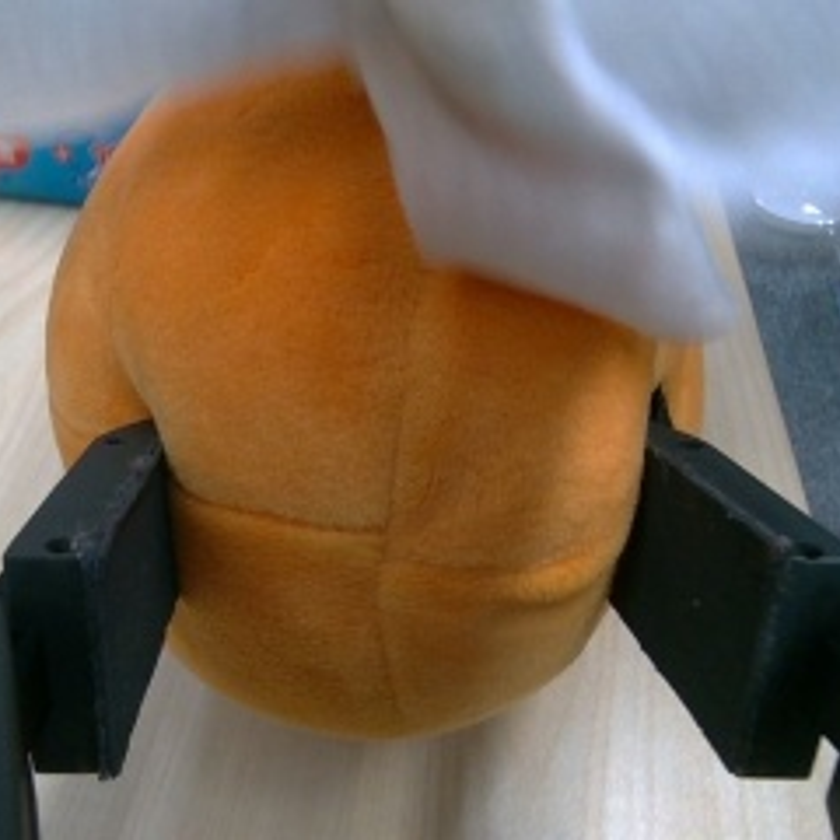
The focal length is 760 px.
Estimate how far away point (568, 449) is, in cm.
7.8
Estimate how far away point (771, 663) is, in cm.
7.3
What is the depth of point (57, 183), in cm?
29.4
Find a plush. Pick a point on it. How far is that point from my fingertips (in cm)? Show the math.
Where the fingertips would meet: at (390, 470), depth ~ 11.4 cm
Plush: at (400, 407), depth ~ 7.8 cm
Ahead = object depth - fingertip depth = 7.8 - 11.4 = -3.6 cm
Right of the fingertips ~ -0.2 cm
Down from the fingertips ~ -0.9 cm
Straight-line distance = sqrt(ahead**2 + right**2 + down**2) = sqrt((-3.6)**2 + (-0.2)**2 + (-0.9)**2) = 3.7 cm
